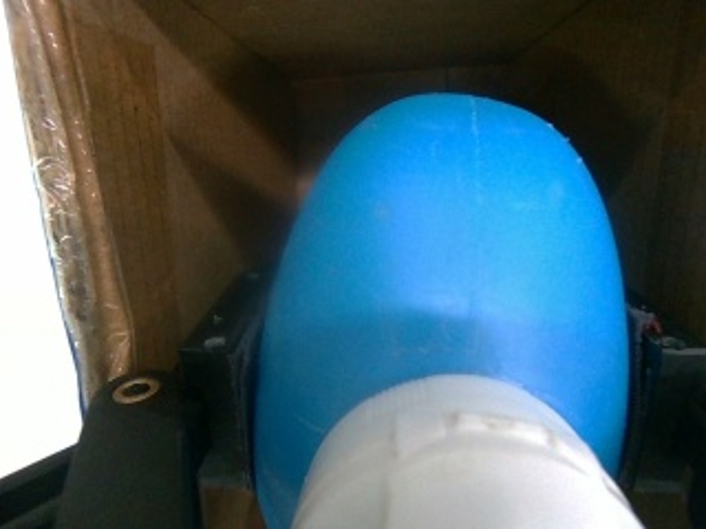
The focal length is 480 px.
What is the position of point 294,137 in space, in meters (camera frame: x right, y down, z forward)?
(-0.025, -0.054, 0.205)

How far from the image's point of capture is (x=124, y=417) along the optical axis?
6.2cm

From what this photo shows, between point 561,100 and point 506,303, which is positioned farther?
point 561,100

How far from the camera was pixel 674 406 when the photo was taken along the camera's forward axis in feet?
0.223

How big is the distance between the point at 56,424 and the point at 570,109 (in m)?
0.305

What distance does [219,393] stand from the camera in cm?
7.2

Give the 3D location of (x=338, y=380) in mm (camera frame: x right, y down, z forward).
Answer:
(-2, 16, 68)

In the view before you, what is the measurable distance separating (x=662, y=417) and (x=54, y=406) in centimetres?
30.5

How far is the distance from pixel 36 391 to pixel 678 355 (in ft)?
1.027

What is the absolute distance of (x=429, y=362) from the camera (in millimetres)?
65

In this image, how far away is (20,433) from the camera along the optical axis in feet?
0.928

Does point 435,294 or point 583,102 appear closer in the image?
point 435,294

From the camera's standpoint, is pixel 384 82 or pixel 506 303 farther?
pixel 384 82

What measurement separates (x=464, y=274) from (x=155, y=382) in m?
0.046

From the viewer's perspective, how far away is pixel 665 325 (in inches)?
2.86

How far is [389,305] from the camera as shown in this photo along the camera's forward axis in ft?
0.218

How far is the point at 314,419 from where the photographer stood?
0.070 meters

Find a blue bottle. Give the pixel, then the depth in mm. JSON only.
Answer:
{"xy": [446, 265], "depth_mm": 66}
